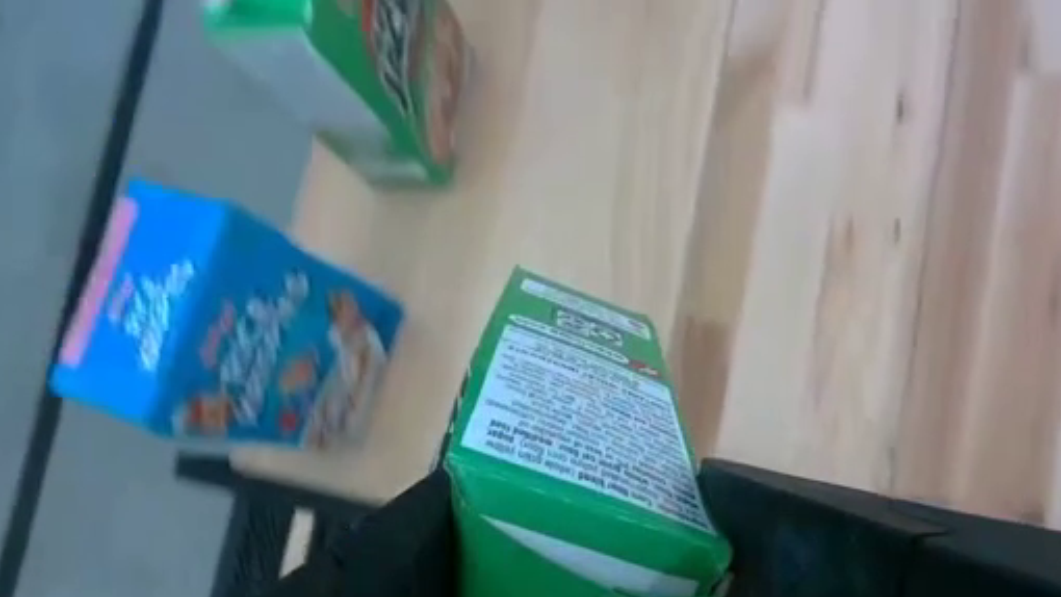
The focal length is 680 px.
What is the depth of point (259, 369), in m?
0.24
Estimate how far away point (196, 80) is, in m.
1.76
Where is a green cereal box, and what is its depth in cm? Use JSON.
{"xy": [571, 498], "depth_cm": 8.7}
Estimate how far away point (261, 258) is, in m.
0.22
